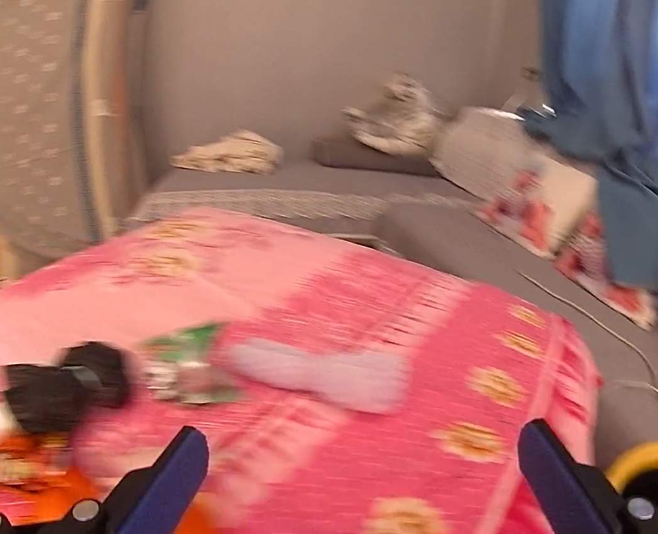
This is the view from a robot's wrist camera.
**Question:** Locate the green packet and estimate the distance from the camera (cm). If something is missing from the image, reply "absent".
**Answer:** (186, 364), 27.8 cm

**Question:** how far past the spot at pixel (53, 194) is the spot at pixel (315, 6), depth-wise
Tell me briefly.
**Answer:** Approximately 36.3 cm.

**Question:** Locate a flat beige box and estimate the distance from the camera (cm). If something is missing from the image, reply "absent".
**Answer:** absent

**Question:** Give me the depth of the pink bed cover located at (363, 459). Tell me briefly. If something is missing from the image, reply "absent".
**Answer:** Maybe 24.9 cm.

